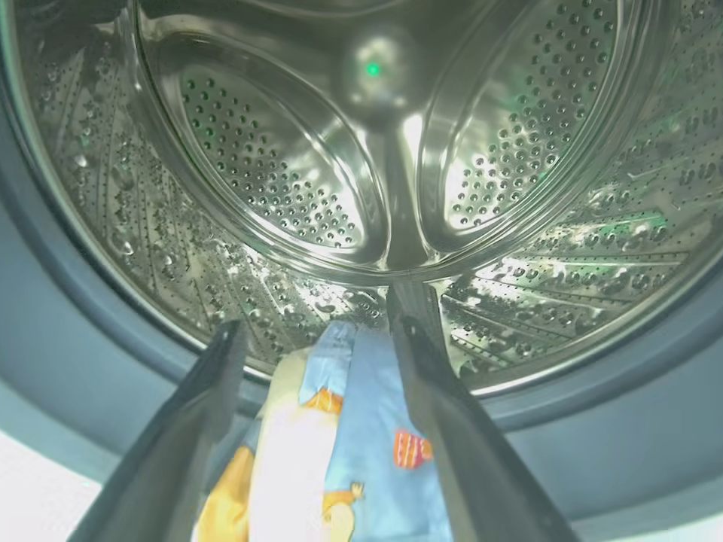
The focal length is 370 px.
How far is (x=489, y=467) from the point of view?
0.211 ft

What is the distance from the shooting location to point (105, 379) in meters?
0.158

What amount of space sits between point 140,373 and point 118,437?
0.033 meters

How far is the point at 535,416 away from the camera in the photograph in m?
0.192

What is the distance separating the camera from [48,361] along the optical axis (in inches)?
5.40

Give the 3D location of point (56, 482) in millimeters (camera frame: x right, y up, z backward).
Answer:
(-123, -87, -138)

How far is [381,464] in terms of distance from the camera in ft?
0.469

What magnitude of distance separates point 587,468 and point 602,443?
0.013 meters

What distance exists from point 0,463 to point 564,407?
0.242 metres

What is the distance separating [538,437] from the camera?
183 millimetres

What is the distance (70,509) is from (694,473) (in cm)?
24.1

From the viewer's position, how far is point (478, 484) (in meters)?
0.064

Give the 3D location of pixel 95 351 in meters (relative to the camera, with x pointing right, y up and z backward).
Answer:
(-0.122, -0.037, -0.160)

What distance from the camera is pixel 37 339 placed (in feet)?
0.443

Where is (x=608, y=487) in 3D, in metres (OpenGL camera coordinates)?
(0.098, -0.086, -0.152)

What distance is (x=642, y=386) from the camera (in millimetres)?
164
